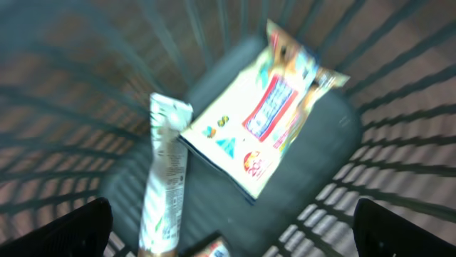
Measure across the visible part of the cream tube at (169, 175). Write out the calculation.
True span ~ 4.6 cm
Opposite edges: (149, 174), (184, 177)
Span in the image = sqrt((184 - 149)**2 + (177 - 174)**2) = 35 px
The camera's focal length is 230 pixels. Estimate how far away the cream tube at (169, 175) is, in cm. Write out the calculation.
Distance from the camera = focal length * true span / span in the image = 230 * 4.6 / 35 = 30.2 cm
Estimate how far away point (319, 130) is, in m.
0.336
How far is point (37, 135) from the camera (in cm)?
18.7
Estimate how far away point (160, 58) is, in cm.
23.7
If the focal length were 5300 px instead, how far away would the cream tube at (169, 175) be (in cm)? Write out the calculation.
Distance from the camera = focal length * true span / span in the image = 5300 * 4.6 / 35 = 696.6 cm
